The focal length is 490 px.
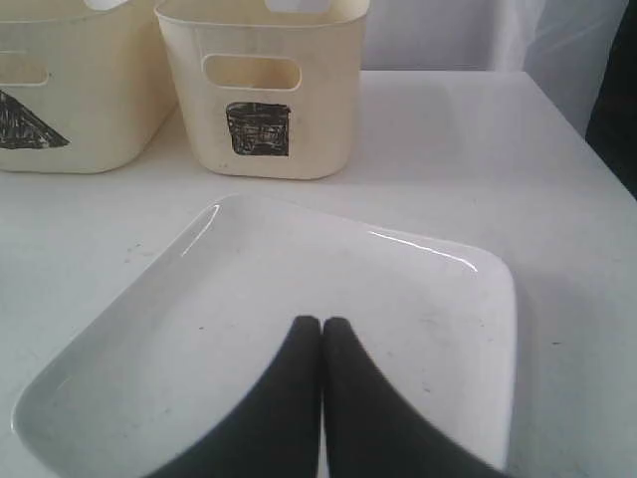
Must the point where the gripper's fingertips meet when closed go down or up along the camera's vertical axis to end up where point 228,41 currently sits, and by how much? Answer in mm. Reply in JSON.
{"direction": "up", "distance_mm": 166}

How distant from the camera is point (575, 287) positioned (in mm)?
359

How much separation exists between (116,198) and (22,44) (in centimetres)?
14.2

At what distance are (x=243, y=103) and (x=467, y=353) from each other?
26.1 centimetres

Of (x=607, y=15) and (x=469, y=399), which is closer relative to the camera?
(x=469, y=399)

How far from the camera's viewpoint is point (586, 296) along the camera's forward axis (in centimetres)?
35.1

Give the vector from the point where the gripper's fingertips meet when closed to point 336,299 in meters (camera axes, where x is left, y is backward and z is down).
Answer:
(-0.012, -0.224, 0.024)

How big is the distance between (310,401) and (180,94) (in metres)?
0.39

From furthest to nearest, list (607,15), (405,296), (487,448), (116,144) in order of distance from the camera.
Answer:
(607,15) > (116,144) > (405,296) > (487,448)

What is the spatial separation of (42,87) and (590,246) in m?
0.46

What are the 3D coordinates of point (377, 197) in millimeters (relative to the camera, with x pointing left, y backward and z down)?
(-55, -451, -18)

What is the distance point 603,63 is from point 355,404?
83.5cm

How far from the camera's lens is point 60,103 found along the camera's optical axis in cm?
42.0

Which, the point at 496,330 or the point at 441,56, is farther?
the point at 441,56

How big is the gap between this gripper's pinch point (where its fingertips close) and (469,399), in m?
0.20

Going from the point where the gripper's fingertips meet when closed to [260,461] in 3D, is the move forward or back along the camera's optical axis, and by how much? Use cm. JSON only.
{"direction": "back", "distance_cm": 5.8}

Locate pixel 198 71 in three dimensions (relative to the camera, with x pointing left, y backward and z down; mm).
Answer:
(96, -397, -117)

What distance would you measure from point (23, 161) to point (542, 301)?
0.47 meters

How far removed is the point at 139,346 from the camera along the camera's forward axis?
0.31m

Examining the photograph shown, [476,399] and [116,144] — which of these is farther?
[116,144]

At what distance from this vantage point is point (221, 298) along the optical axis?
0.35 metres

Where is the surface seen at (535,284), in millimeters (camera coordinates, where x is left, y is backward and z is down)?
(-159, -360, 49)

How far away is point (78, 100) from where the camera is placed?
42.0 cm

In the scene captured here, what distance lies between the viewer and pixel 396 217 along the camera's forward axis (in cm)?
42.6

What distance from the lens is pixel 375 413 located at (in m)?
0.07

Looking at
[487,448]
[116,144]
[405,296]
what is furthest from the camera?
[116,144]

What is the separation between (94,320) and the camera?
12.16 inches
